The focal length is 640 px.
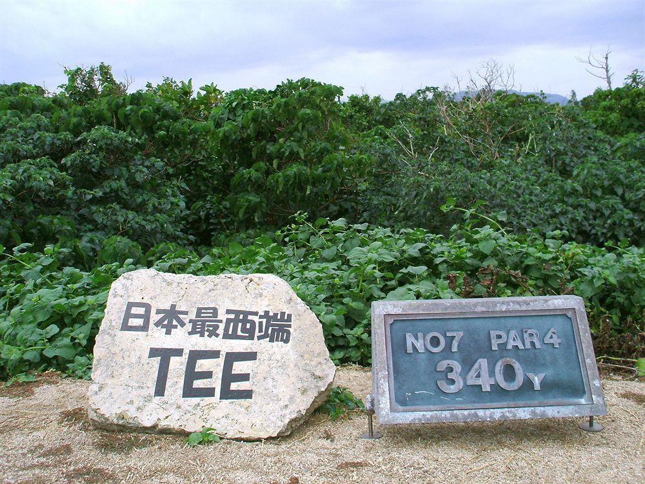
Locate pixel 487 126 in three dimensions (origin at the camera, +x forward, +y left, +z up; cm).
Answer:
(837, -217, 151)

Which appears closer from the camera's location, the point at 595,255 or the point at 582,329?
the point at 582,329

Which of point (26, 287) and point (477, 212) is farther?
point (477, 212)

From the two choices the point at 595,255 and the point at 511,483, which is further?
the point at 595,255

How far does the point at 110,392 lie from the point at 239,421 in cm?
62

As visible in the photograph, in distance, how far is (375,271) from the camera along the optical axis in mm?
4164

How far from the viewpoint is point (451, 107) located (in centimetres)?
920

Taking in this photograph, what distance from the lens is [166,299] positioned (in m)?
3.21

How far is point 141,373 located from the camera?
2959mm

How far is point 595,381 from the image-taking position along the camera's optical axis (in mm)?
2811

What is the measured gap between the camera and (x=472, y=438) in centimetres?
279

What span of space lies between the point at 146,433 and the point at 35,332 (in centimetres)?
141

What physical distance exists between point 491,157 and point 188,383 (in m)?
5.70

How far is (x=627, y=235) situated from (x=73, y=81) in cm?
668

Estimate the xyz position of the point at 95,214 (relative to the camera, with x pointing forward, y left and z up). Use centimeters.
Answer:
(571, 203, 25)

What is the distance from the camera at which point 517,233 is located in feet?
18.4

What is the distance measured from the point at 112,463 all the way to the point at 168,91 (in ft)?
21.2

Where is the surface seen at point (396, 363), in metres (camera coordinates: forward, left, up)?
(2.79, -0.32, -0.53)

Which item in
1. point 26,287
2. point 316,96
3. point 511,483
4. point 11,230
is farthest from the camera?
point 316,96

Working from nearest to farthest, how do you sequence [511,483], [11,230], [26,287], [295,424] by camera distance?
[511,483] < [295,424] < [26,287] < [11,230]

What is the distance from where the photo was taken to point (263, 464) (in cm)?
258

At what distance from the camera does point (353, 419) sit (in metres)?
3.04

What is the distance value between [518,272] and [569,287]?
367 mm
